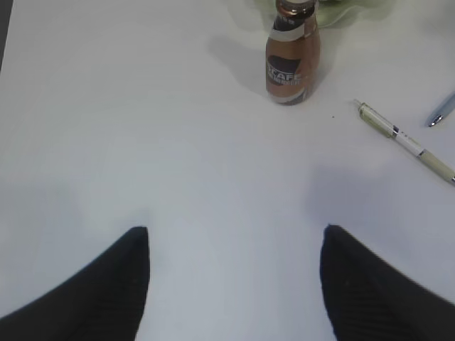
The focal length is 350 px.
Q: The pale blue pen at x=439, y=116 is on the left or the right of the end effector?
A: right
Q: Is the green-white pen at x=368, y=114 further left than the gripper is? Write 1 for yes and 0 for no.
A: 0
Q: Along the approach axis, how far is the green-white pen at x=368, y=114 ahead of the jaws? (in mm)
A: 298 mm
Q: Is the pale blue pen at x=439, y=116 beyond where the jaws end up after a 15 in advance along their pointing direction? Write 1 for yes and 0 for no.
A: 0
